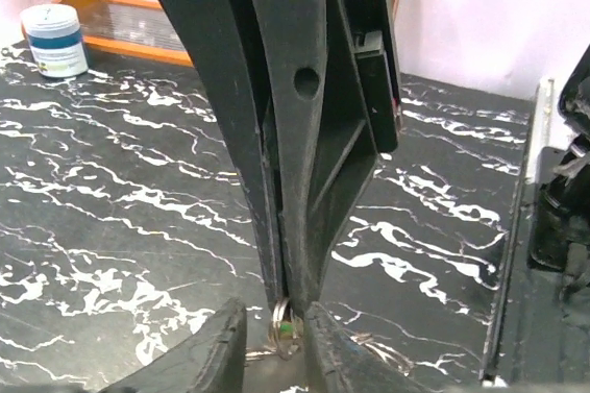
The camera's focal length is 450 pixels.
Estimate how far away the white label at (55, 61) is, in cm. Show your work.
Real size: about 5.9 cm
Endpoints: (36, 62), (85, 60)
Size in pixels = sqrt((85 - 36)^2 + (62 - 60)^2) = 49 px
Distance = focal length * real size / size in pixels = 450 * 5.9 / 49 = 54.2 cm
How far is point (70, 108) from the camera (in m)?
0.525
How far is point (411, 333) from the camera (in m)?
0.322
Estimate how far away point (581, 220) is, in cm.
39.8
